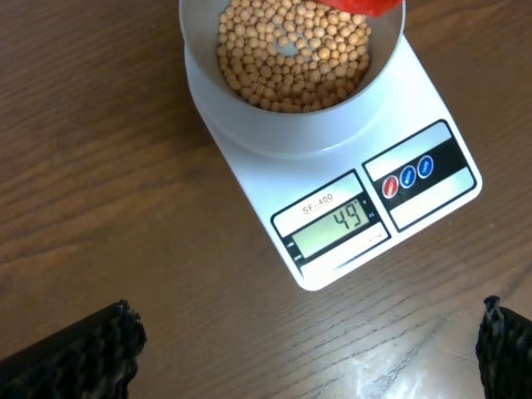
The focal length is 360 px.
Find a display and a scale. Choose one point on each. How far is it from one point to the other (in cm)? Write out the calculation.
Display: pixel (347, 217), depth ≈ 25.0 cm
Scale: pixel (345, 195), depth ≈ 24.8 cm
Gap across the image ≈ 1.5 cm
Depth gap = 25.0 - 24.8 = 0.2 cm
Total distance = √(gap across the image² + depth gap²) = √(1.5² + 0.2²) = 1.5 cm
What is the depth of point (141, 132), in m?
0.266
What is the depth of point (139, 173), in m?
0.265
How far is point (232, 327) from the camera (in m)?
0.262
